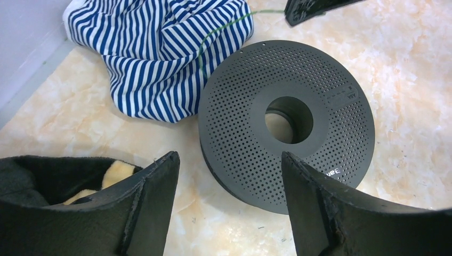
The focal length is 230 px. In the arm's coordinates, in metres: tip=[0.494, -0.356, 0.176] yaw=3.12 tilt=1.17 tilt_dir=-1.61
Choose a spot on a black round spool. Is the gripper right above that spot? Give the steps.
Black round spool: at (280, 77)
Spot straight below the gripper: (226, 172)
Error right in the picture ≈ 0.061 m
Error up in the picture ≈ 0.108 m
Picture right, in the arm's axes = (cos(yaw), sin(yaw)) = (cos(3.12), sin(3.12)) = (-1.000, 0.022)
Picture up, in the arm's axes = (-sin(yaw), cos(yaw)) = (-0.022, -1.000)
Move = error right · picture right + error up · picture up = 0.061 · (-1.000, 0.022) + 0.108 · (-0.022, -1.000) = (-0.063, -0.107) m
New position = tip + move = (0.494, -0.356) + (-0.063, -0.107) = (0.431, -0.463) m
Length of the move = √((-0.063)² + (-0.107)²) = 0.124 m
Lined up (within 0.02 m)? 0.124 ≥ 0.02, so no
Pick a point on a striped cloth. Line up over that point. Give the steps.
Striped cloth: at (146, 34)
Spot straight below the gripper: (226, 172)
Error right in the picture ≈ -0.105 m
Error up in the picture ≈ 0.178 m
Picture right, in the arm's axes = (cos(yaw), sin(yaw)) = (cos(3.12), sin(3.12)) = (-1.000, 0.022)
Picture up, in the arm's axes = (-sin(yaw), cos(yaw)) = (-0.022, -1.000)
Move = error right · picture right + error up · picture up = -0.105 · (-1.000, 0.022) + 0.178 · (-0.022, -1.000) = (0.101, -0.180) m
New position = tip + move = (0.494, -0.356) + (0.101, -0.180) = (0.595, -0.536) m
Length of the move = √(0.101² + (-0.180)²) = 0.206 m
Lined up before moving (within 0.02 m)? 0.206 ≥ 0.02, so no
